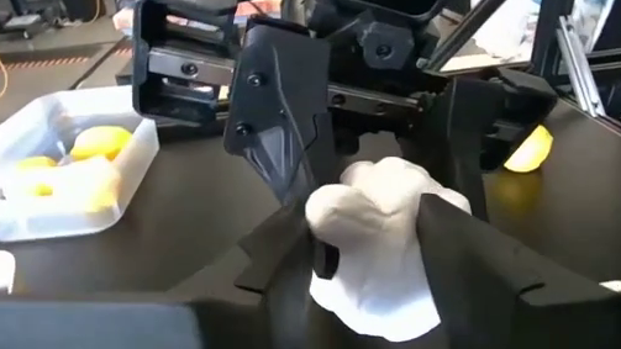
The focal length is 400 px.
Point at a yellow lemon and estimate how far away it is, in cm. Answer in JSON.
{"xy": [531, 154], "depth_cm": 41.3}
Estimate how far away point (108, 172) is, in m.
0.381
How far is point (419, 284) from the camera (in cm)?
10.8
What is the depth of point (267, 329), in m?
0.057
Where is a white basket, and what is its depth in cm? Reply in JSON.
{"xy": [37, 133], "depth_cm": 46.1}
